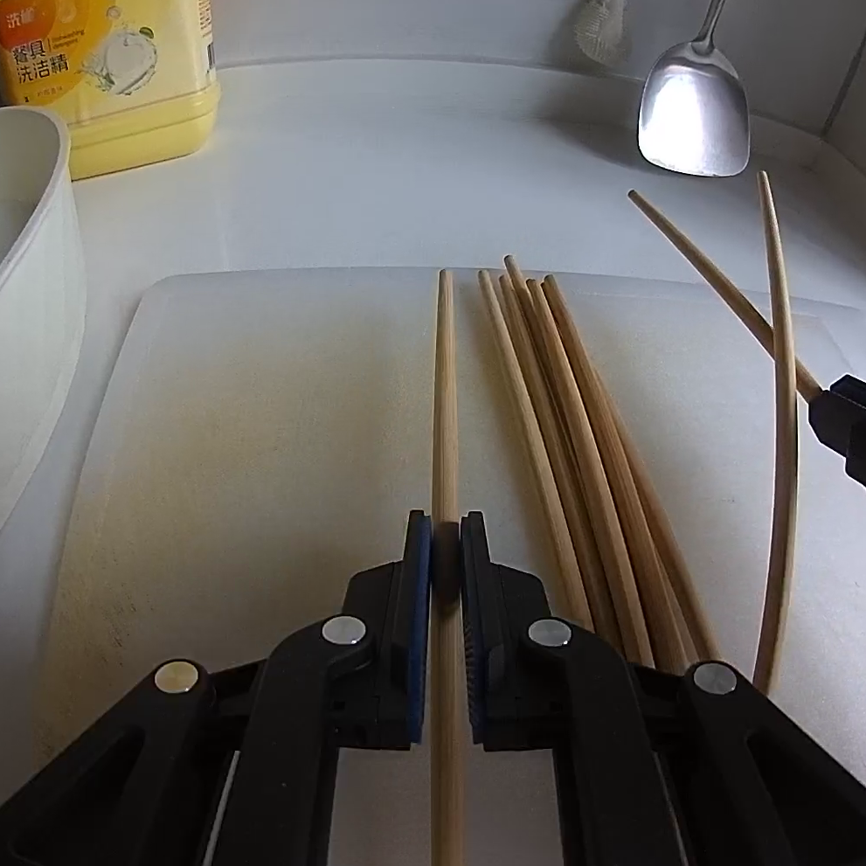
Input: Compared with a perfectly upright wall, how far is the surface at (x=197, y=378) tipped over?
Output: 89°
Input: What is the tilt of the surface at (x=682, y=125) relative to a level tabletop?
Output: 79°
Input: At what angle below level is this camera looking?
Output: 56°
